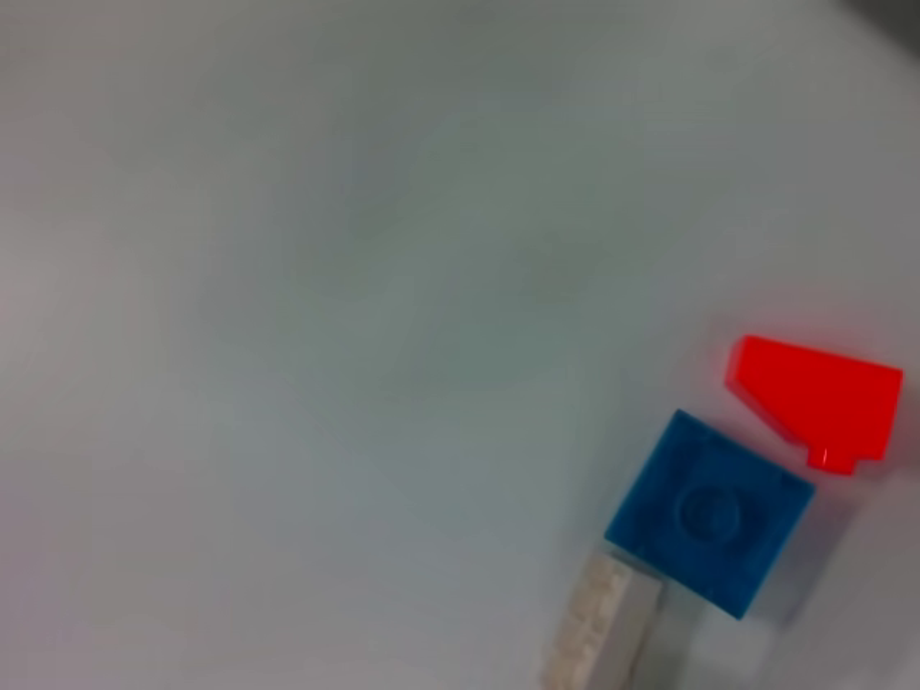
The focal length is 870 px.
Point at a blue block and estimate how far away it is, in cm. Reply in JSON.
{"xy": [710, 511], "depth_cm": 18.6}
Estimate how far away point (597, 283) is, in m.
0.20
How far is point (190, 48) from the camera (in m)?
0.22
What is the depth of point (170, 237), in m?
0.22
